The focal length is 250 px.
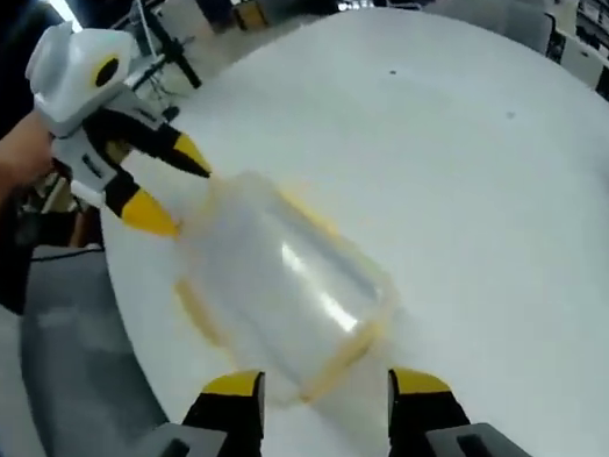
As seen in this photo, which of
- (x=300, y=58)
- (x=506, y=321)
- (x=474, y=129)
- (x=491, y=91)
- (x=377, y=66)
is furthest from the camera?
(x=300, y=58)

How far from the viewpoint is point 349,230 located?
23.6 cm

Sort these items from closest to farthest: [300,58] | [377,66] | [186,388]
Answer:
[186,388] → [377,66] → [300,58]

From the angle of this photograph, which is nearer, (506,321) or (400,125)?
(506,321)

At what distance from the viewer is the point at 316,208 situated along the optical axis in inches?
10.19

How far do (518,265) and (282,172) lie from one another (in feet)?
0.930

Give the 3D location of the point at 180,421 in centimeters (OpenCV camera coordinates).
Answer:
(-14.9, 21.3, 18.9)

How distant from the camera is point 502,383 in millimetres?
127

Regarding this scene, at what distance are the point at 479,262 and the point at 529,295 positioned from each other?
0.066m

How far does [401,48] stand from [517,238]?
0.481m

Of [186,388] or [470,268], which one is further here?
[186,388]

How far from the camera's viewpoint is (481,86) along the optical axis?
29.7 centimetres

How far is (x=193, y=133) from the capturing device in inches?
17.07

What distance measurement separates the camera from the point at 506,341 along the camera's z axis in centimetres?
14.4

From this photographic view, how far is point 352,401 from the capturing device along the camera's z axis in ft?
0.538

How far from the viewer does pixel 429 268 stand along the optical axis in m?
0.197

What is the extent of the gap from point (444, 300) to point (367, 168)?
16.2cm

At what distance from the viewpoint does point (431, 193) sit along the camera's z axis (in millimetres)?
229

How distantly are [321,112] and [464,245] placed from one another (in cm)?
26.8

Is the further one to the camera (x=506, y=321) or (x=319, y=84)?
(x=319, y=84)

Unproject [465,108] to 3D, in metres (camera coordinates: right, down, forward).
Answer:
(0.232, -0.187, 0.277)

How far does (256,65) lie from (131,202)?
0.556 meters

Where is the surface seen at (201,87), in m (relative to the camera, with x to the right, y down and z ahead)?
(-0.296, -0.405, 0.574)
